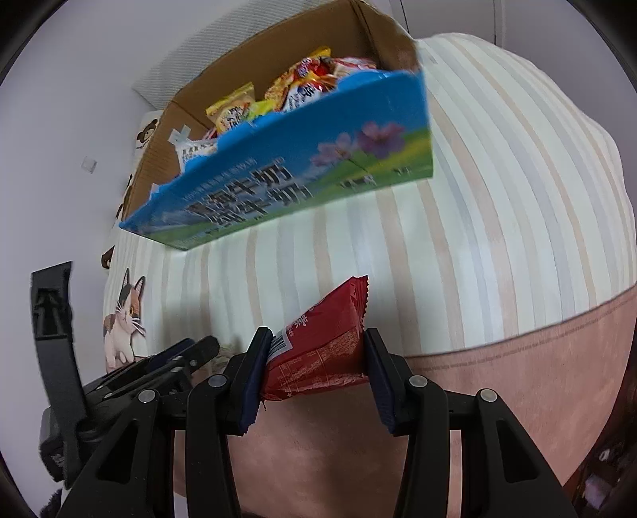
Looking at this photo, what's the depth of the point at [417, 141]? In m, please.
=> 0.142 m
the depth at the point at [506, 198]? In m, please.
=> 0.159 m
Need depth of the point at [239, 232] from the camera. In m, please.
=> 0.269 m
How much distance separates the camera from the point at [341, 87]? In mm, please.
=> 99 mm
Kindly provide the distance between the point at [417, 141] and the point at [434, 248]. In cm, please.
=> 8.8 cm
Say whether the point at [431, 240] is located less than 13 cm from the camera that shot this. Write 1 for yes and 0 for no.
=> 0
